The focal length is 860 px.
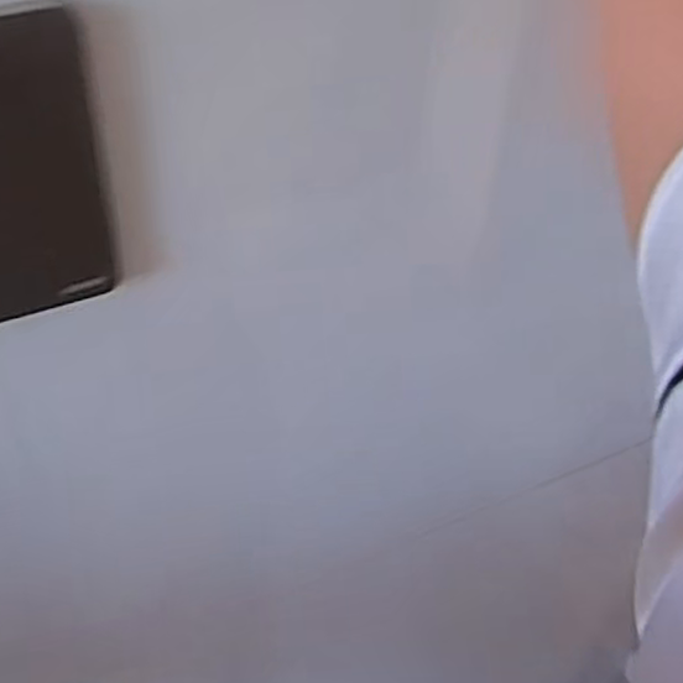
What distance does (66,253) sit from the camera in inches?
9.84

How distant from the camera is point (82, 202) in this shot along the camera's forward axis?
24.3 cm

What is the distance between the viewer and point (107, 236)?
253 mm

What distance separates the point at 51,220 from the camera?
0.242m

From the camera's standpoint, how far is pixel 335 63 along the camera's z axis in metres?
0.784

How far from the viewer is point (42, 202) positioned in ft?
0.777

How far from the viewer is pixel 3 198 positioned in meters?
0.230
